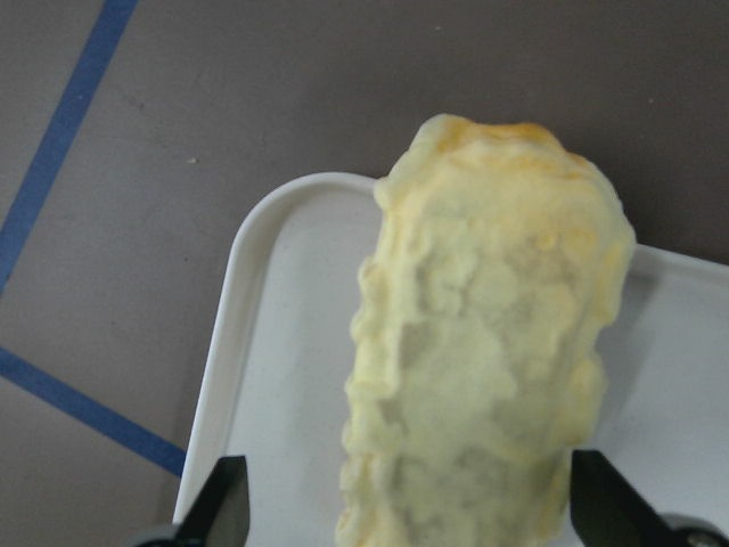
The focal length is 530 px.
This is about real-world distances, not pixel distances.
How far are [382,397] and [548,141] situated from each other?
77 millimetres

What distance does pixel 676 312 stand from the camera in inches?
6.73

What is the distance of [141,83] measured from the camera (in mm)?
177

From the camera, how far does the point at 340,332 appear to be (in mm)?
179

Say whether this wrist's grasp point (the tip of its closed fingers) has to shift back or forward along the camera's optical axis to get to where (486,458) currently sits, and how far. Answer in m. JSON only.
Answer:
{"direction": "back", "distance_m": 0.024}

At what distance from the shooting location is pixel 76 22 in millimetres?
176

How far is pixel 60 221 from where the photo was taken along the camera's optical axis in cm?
18.4

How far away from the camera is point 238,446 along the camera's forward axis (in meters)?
0.186

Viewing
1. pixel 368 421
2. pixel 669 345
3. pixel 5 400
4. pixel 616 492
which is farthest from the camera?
pixel 5 400

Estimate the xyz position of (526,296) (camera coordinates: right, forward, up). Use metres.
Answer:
(0.038, 0.127, -0.006)

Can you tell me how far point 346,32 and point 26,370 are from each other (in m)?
0.164

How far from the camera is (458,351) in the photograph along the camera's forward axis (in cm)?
13.2

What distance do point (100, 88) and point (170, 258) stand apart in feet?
0.201

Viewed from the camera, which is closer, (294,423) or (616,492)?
(616,492)

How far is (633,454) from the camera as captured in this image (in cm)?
17.7

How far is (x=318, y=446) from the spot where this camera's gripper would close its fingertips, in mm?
38

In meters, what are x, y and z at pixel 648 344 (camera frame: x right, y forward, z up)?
(0.092, 0.173, -0.023)

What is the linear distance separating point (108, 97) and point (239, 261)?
0.072 m

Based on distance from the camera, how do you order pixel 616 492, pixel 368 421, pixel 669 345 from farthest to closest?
1. pixel 669 345
2. pixel 368 421
3. pixel 616 492

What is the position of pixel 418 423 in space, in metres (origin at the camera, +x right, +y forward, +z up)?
(0.013, 0.138, -0.039)

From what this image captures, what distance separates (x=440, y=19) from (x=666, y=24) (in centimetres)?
7.0

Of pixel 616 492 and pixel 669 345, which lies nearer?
pixel 616 492

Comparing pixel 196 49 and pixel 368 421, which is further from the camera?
pixel 196 49

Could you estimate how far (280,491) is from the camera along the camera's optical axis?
0.613 ft

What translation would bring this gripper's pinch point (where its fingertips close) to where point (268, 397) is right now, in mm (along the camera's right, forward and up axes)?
(-46, 23, 15)

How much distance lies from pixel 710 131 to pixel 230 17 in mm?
157

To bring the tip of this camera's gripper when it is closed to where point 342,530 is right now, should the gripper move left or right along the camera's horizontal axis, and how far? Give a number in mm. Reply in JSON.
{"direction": "left", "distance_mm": 19}
